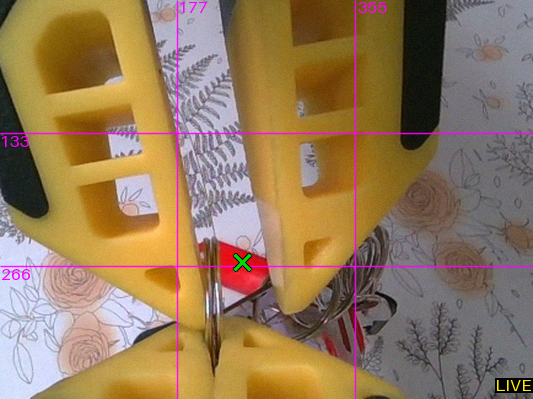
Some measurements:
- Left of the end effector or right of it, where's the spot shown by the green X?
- Right.
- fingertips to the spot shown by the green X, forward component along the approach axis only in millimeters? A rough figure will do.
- 131 mm.
